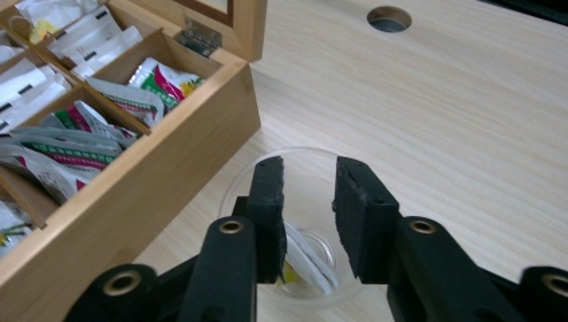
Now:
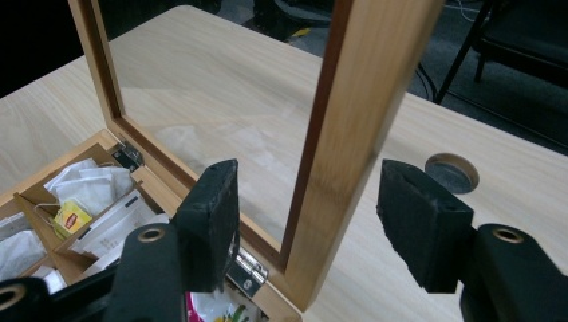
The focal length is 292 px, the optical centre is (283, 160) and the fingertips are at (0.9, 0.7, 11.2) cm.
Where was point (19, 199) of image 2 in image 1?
out of view
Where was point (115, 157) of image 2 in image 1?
out of view
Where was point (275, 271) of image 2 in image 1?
[225, 27]
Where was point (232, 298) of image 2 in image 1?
[193, 73]
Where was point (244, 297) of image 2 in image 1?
[203, 59]
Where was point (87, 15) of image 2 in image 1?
out of view
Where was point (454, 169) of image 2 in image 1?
[392, 22]
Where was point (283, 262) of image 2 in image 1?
[230, 16]
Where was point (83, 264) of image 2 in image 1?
[63, 68]
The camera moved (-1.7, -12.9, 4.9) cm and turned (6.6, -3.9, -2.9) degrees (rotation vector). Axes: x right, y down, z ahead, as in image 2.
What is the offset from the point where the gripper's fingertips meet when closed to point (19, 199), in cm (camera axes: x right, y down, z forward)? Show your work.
Same point in image 1: out of view, so can't triangulate
Depth: about 21.9 cm
Right of the camera: about -20.0 cm
Down from the camera: about 2.9 cm
From the fingertips = (right, down, depth) - fingertips = (-20.0, 2.9, 21.9) - (0.9, 0.7, 11.2) = (-20.9, 2.2, 10.7) cm
Between the fingers? no
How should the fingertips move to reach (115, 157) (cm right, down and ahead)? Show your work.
Same point in image 1: out of view, so can't triangulate
Depth: about 24.1 cm
Right of the camera = (x - centre x) * depth / focal length = (115 - 283) * 24.1 / 292 = -13.9 cm
Down from the camera = (y - centre y) * depth / focal length = (157 - 160) * 24.1 / 292 = -0.2 cm
From the fingertips = (right, down, depth) - fingertips = (-13.9, -0.2, 24.1) - (0.9, 0.7, 11.2) = (-14.8, -0.9, 12.9) cm
Between the fingers? no
